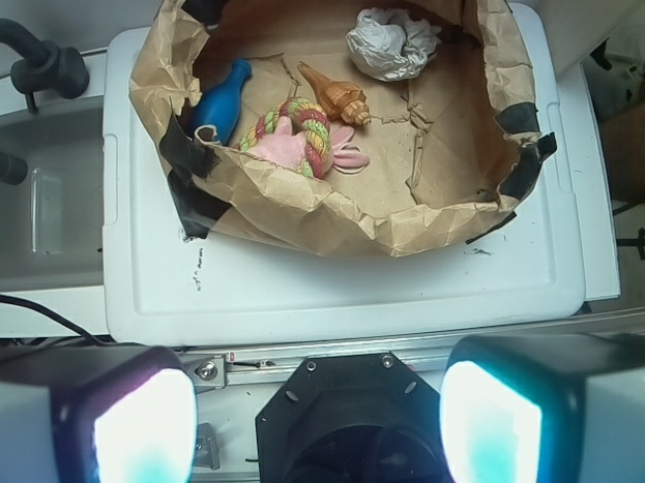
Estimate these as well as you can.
Q1. Camera-to-point at column 199, row 71 range in centimetres?
A1. 29.5

Q2. I'd like to know the distance between the point at column 419, row 31 and the point at column 199, row 71. In centimetres, please.
A2. 19.1

Q3. Judging from the image, how far is the point at column 152, row 163 from the point at column 177, row 140 in centimetres?
A3. 12.5

Q4. From where the camera is, is the point at column 419, row 31 the more distant one compared to the point at column 279, row 191? (Y/N)
A4. Y

Q5. closest to cam between the point at column 152, row 163 and the point at column 177, row 140?
A5. point at column 177, row 140

Q6. how far away is the point at column 499, row 37 from the camera in this shot
In centimetres, please.
A6. 20.5

